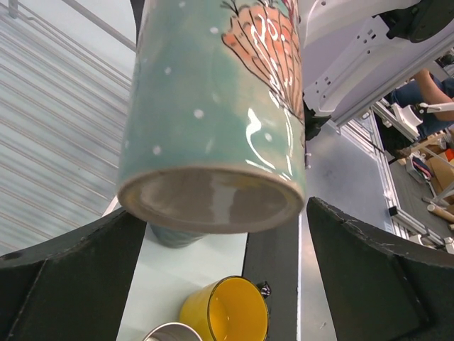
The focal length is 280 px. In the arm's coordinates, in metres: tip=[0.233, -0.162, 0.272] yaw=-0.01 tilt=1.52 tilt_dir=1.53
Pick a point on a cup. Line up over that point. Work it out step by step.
Cup: at (228, 310)
Spot straight below the gripper: (112, 298)
Gap right in the picture ≈ 0.156 m
Gap up in the picture ≈ -0.002 m
Picture right, in the arm's axes = (cos(yaw), sin(yaw)) = (cos(-0.01), sin(-0.01)) = (1.000, -0.010)
Picture up, in the arm's axes = (-sin(yaw), cos(yaw)) = (0.010, 1.000)
Move = gap right × picture right + gap up × picture up = 0.156 × (1.000, -0.010) + (-0.002) × (0.010, 1.000) = (0.156, -0.004) m
New position = tip + move = (0.233, -0.162) + (0.156, -0.004) = (0.389, -0.166) m
Distance to move = √(0.156² + (-0.004)²) = 0.156 m
Already lined up (within 0.02 m)? 0.156 ≥ 0.02, so no
